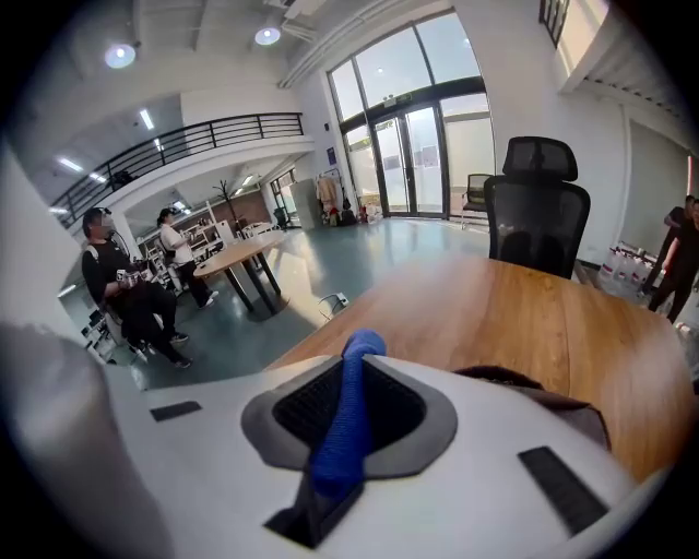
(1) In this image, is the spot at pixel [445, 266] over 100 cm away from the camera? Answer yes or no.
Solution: No
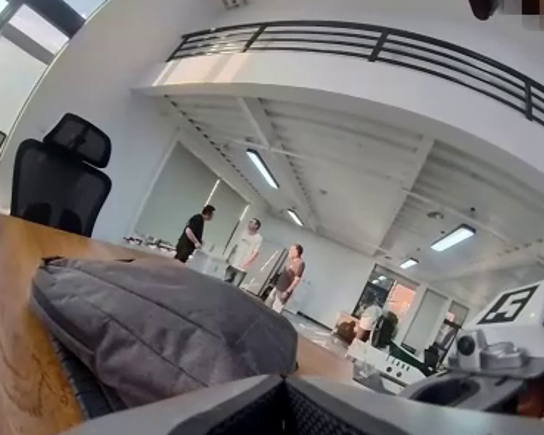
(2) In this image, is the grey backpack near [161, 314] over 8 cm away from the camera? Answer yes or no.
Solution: Yes
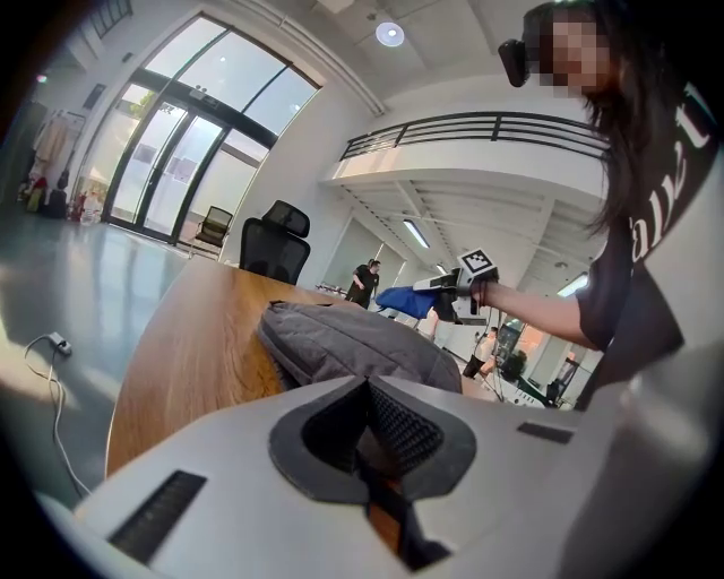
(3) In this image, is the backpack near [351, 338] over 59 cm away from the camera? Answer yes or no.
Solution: No
